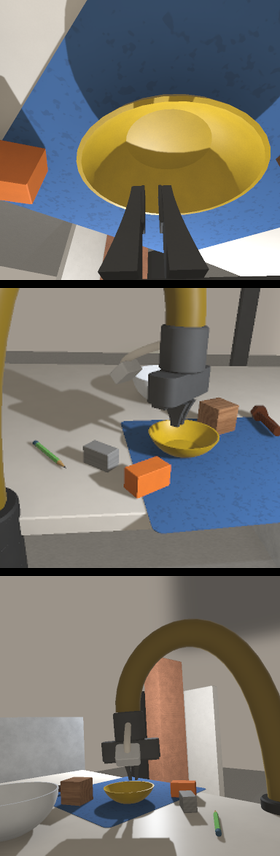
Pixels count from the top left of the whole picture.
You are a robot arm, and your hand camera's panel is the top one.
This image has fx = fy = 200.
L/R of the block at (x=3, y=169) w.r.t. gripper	left
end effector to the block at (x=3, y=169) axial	1 inch
